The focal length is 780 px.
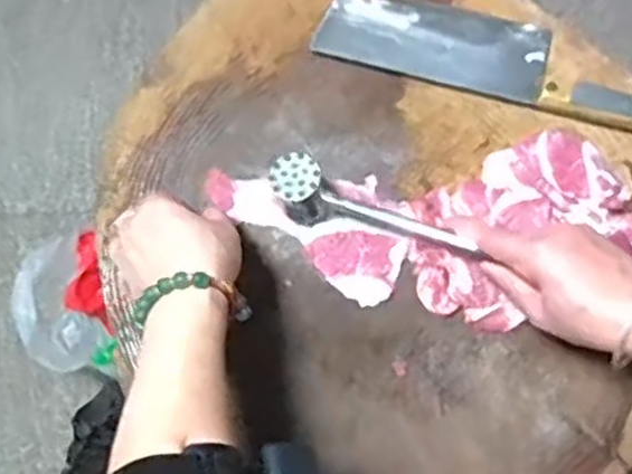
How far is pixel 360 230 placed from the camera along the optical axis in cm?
58.4

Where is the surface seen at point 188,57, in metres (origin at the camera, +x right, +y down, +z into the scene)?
(-0.105, -0.148, 0.644)

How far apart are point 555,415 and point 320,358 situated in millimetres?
174

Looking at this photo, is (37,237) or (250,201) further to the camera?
(37,237)

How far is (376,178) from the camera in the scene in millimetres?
604

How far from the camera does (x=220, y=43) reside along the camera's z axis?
25.30 inches

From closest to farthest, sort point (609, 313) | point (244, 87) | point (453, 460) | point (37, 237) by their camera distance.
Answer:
point (609, 313) < point (453, 460) < point (244, 87) < point (37, 237)

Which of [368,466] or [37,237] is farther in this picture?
[37,237]

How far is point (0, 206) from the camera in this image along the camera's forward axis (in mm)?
1447

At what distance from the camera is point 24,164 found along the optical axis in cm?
146.6

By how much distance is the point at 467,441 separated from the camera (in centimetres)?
55.3

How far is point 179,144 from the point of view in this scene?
0.620 metres

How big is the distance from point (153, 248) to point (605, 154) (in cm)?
34.8

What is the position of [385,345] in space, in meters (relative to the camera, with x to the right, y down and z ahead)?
(0.051, 0.080, 0.571)

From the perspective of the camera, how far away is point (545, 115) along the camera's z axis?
1.970 ft

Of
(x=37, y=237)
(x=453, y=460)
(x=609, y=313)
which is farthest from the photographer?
(x=37, y=237)

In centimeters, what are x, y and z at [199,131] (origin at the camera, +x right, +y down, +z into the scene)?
(-9.2, -8.4, 62.2)

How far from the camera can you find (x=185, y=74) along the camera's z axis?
63.8 cm

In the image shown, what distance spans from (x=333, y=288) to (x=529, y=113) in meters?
0.207

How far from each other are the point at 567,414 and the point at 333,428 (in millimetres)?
167

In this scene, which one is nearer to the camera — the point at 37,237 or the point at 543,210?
the point at 543,210

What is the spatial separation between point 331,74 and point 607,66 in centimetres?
22.3
